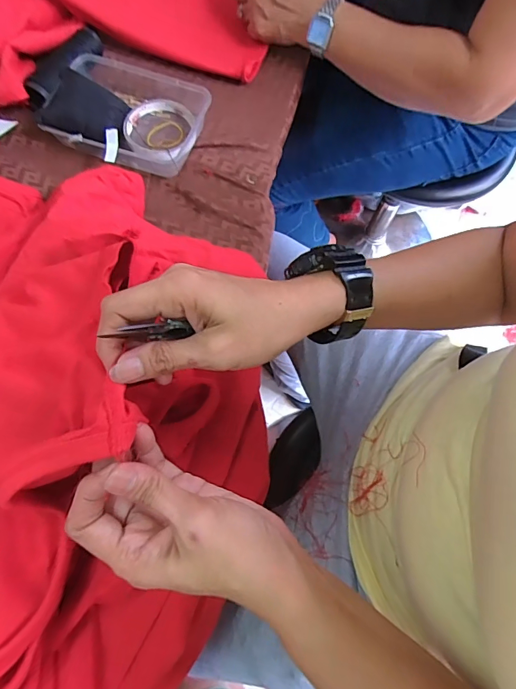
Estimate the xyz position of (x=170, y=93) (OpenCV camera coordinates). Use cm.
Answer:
(-10.7, -30.9, 51.0)

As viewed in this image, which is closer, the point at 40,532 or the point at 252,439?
the point at 40,532

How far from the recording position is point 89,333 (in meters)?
0.292

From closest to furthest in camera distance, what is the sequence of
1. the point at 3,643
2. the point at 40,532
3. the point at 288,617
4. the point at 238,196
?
the point at 288,617 < the point at 3,643 < the point at 40,532 < the point at 238,196

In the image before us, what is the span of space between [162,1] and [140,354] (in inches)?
22.49

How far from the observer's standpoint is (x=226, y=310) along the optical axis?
9.44 inches

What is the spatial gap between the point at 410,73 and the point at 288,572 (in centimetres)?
53.7

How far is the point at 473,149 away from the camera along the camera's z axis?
65.1 centimetres

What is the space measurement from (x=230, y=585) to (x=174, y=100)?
531 mm

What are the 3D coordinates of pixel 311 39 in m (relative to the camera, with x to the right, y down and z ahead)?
(0.064, -0.369, 0.503)

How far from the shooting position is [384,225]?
1.088 m

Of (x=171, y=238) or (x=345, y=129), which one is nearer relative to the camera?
(x=171, y=238)

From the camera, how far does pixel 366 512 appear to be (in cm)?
41.3

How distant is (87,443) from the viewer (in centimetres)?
22.2

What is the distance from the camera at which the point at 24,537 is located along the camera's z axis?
285 mm

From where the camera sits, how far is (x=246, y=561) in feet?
0.710

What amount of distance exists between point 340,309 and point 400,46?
1.299ft

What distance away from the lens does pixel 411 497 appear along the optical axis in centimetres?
33.9

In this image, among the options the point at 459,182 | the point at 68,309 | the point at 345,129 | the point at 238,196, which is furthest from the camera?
the point at 459,182

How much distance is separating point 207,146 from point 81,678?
52.5 cm

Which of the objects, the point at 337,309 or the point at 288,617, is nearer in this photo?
the point at 288,617

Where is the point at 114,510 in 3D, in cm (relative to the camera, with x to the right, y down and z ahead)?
(-8.3, 9.6, 24.0)

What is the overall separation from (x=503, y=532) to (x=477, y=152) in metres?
0.623
